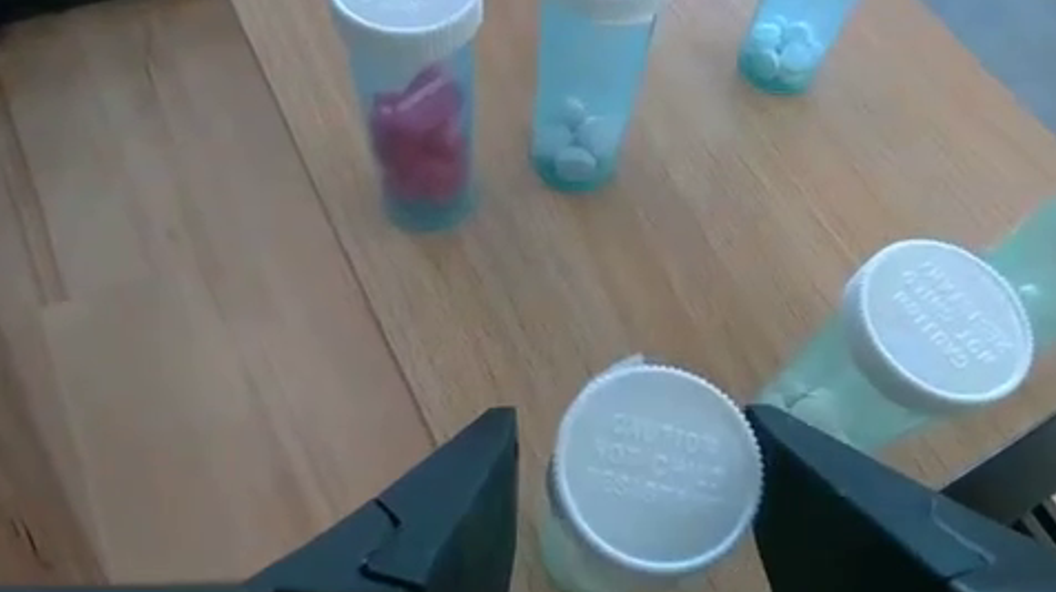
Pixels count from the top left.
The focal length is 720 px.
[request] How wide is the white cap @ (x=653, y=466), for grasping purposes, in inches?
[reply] 1.0in.
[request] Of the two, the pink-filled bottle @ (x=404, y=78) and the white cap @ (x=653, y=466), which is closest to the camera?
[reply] The white cap.
